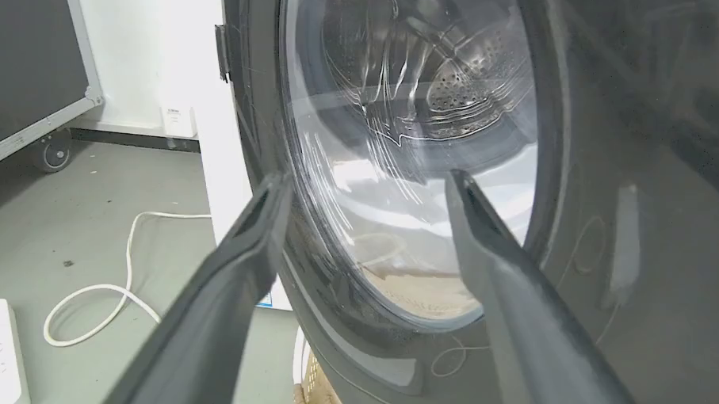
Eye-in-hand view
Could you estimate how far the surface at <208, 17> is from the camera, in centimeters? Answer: 41.5 centimeters.
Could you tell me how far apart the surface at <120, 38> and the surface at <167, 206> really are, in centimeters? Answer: 48.9 centimeters.
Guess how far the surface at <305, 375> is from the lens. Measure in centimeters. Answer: 47.6 centimeters.
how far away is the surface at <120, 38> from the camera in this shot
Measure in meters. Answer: 1.023 meters.
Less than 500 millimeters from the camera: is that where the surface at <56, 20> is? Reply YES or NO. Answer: NO.
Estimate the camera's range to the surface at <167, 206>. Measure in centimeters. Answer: 97.2 centimeters.
